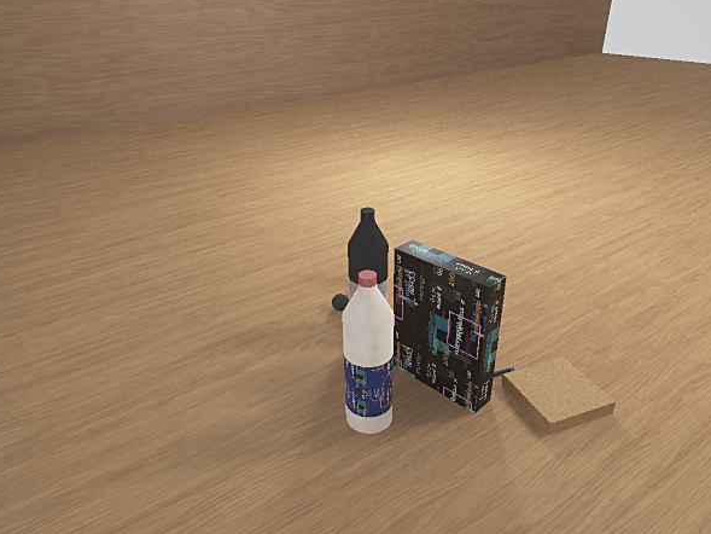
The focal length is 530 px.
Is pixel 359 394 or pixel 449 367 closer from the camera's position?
pixel 359 394

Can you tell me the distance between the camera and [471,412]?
1022 mm

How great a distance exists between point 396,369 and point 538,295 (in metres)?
0.48

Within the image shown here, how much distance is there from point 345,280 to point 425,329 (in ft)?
1.55

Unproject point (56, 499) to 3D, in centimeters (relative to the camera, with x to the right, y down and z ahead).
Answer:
(-49.0, 38.0, 86.8)

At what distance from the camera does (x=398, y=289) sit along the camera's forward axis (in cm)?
104.8

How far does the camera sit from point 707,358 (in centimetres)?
114.9

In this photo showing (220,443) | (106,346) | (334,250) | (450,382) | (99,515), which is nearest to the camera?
(99,515)

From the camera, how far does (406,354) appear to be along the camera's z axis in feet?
3.62

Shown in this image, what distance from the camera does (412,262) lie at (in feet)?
3.26

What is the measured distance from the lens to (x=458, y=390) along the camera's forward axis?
1.03 m

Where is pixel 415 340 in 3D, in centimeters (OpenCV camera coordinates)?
(12.1, 14.6, 106.5)

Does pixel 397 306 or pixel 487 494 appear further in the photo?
pixel 397 306

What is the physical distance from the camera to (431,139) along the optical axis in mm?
2695

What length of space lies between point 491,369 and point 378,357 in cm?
24.5

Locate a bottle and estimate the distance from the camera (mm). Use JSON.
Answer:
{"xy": [368, 357], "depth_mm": 895}

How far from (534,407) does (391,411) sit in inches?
10.40

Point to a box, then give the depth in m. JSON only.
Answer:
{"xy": [447, 321], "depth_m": 0.982}

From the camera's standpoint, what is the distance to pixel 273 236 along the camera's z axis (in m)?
1.73
